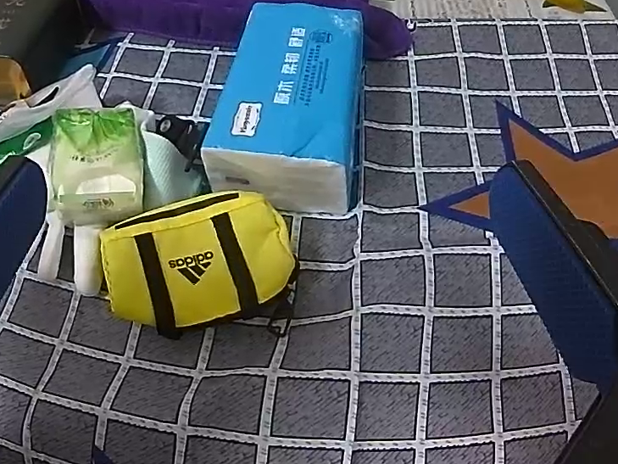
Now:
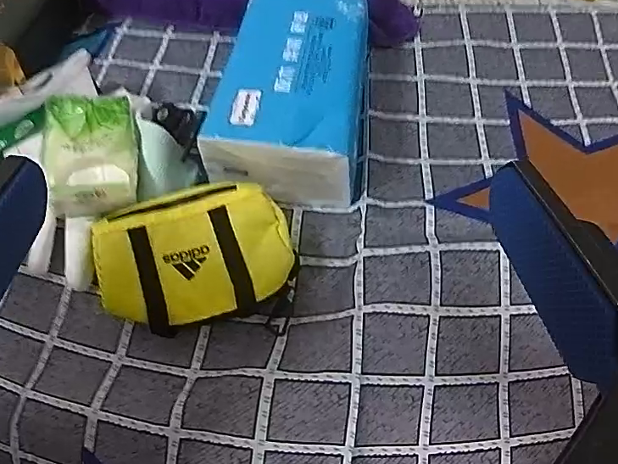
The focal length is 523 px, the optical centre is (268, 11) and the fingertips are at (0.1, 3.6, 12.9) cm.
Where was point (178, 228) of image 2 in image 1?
[183, 234]
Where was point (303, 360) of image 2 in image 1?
[303, 359]
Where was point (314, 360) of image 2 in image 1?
[314, 359]
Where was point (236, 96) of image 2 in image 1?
[237, 108]
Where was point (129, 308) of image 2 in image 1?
[136, 311]
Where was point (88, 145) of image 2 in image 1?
[95, 156]
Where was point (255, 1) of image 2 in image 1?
[254, 15]
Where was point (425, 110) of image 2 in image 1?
[418, 121]
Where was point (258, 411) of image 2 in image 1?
[261, 408]
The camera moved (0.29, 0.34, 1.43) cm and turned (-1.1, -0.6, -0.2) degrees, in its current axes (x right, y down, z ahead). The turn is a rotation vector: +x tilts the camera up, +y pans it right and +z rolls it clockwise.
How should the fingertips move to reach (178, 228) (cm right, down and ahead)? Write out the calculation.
Same point in image 1: (183, 234)
Lens distortion: too large to triangulate
Depth ≈ 26.4 cm
Right of the camera ≈ -4.9 cm
Down from the camera ≈ 11.8 cm
Offset = (right, down, depth) − fingertips = (-4.9, 11.8, 26.4) − (0.1, 3.6, 12.9) = (-5.0, 8.2, 13.5) cm
Between the fingers? no
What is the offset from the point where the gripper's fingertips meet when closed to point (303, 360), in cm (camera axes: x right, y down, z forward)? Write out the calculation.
Same point in image 1: (303, 359)
Lens distortion: too large to triangulate
Depth ≈ 21.8 cm
Right of the camera ≈ 1.7 cm
Down from the camera ≈ 17.3 cm
Offset = (right, down, depth) − fingertips = (1.7, 17.3, 21.8) − (0.1, 3.6, 12.9) = (1.6, 13.7, 8.9) cm
Between the fingers? no
